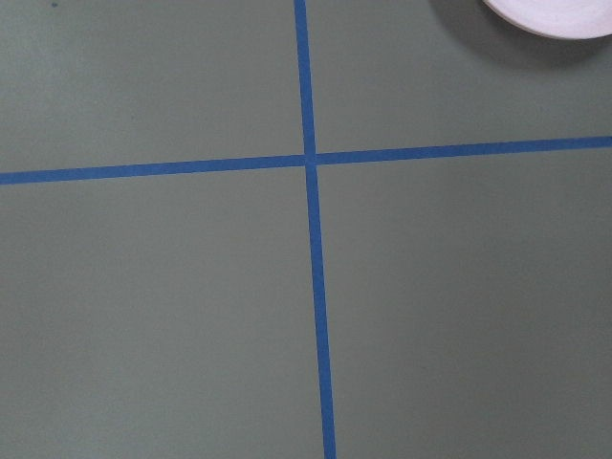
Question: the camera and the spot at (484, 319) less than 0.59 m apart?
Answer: yes

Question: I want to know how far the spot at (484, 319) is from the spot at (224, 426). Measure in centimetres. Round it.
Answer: 24 cm

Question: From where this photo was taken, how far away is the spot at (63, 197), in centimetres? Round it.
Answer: 39 cm

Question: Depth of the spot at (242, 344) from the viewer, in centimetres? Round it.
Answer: 38 cm

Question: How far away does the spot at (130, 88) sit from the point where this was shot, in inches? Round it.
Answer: 16 in

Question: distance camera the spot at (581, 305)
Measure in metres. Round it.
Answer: 0.39 m

